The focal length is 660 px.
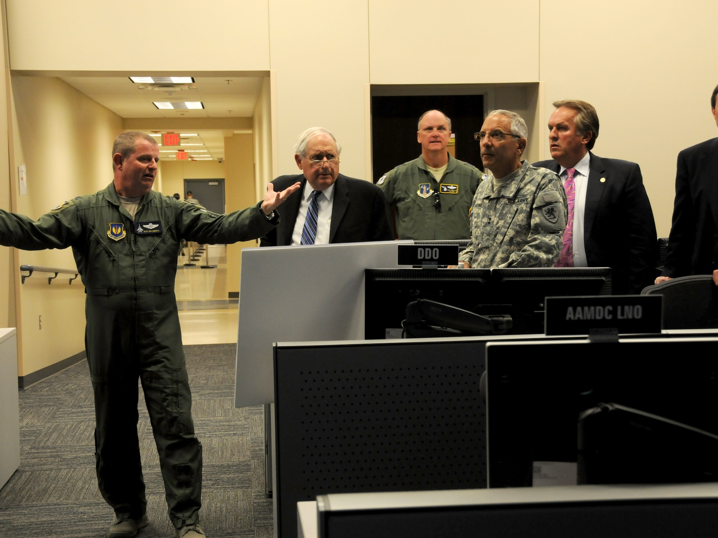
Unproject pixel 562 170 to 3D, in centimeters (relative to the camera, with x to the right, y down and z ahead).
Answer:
(99, -48, 325)

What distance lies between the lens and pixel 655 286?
2.29m

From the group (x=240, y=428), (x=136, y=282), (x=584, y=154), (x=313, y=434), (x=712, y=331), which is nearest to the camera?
(x=712, y=331)

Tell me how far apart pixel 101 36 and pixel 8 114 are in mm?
935

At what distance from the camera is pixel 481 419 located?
5.02ft

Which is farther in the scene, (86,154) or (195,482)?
(86,154)

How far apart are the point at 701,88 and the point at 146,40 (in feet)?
13.9

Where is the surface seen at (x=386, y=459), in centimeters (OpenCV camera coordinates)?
(6, 44, 151)

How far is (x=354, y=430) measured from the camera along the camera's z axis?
4.95ft

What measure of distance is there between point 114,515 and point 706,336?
8.39 ft

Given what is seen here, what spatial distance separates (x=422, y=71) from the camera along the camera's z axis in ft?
16.6

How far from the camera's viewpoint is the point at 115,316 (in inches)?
93.8

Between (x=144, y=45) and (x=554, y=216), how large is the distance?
12.1 ft

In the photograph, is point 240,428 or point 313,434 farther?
point 240,428

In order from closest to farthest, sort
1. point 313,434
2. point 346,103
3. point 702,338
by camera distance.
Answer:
point 702,338
point 313,434
point 346,103

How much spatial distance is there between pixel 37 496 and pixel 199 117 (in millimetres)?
7275

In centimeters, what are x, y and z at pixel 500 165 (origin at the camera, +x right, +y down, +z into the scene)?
(52, -38, 245)

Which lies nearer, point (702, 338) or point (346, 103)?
point (702, 338)

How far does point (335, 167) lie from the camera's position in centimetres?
303

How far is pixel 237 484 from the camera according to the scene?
3125 millimetres

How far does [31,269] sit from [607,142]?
4.50 meters

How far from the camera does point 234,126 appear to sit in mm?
9471

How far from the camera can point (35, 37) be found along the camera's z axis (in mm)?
4797
